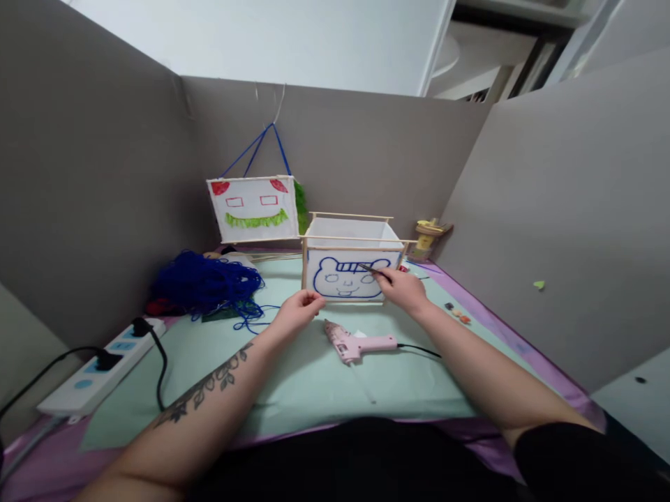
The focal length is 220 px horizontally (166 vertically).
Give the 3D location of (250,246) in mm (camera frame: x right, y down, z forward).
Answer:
(-309, -20, 789)

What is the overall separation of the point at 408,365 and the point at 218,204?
58.0 cm

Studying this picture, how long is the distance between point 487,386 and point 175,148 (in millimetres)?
878

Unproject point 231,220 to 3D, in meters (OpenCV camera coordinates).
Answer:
(-0.248, -0.099, 0.514)

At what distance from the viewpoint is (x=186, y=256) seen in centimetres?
46.8

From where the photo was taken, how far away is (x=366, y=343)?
15.51 inches

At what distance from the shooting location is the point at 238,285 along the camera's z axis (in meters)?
0.515

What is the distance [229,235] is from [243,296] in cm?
20.0

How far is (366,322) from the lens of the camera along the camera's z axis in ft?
1.564

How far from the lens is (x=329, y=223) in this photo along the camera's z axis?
0.600 m

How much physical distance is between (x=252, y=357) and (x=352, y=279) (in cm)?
26.1

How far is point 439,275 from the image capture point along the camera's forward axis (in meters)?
0.726

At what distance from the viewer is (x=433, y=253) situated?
79.0 centimetres

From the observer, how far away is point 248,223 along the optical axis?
1.718 ft

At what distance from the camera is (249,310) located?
1.498 feet

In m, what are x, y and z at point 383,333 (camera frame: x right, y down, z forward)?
(0.099, 0.225, 0.455)
